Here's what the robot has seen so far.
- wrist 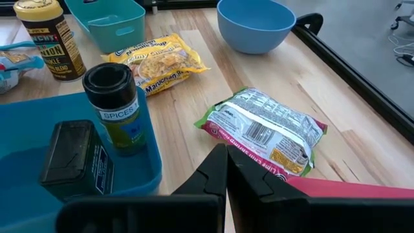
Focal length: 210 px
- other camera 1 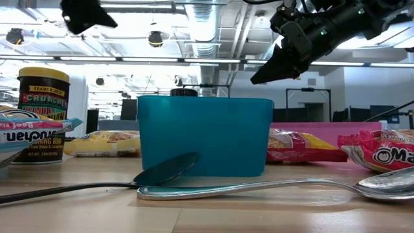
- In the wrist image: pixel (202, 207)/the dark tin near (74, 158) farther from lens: dark tin near (74, 158)
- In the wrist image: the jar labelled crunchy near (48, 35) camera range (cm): 27.4
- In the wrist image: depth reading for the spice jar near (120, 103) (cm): 19.3
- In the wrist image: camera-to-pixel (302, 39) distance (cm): 48.2
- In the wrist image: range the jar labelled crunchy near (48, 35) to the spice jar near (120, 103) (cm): 17.9
